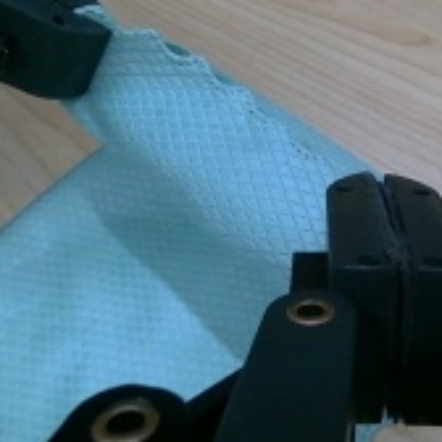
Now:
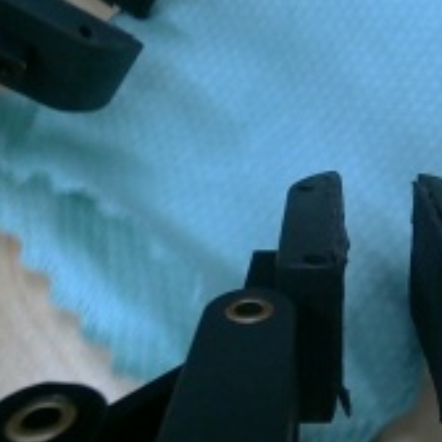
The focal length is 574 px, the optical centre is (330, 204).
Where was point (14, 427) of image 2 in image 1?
on the gripper
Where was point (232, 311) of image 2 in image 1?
on the gripper
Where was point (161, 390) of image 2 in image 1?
on the gripper
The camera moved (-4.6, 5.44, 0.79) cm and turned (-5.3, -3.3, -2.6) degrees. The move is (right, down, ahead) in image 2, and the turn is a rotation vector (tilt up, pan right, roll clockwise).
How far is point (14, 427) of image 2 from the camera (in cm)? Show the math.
In image 1: it moves with the camera, so can't triangulate
Depth by eye ≈ 5.6 cm
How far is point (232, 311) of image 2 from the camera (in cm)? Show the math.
In image 1: it moves with the camera, so can't triangulate
Depth by eye ≈ 6.9 cm
